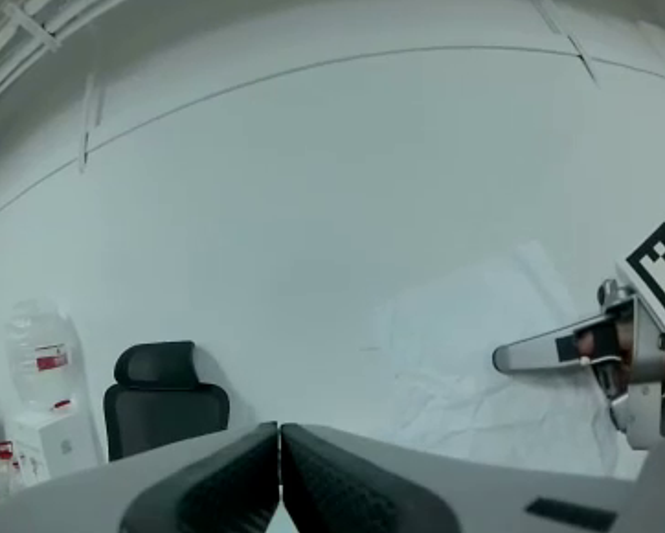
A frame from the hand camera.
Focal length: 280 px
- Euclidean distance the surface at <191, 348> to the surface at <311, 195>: 26.3in.
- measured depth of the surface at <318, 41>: 39.6in.
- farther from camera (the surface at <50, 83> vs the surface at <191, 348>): The surface at <50, 83>.
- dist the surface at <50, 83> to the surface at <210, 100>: 65.5in.
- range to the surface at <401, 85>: 37.5in.
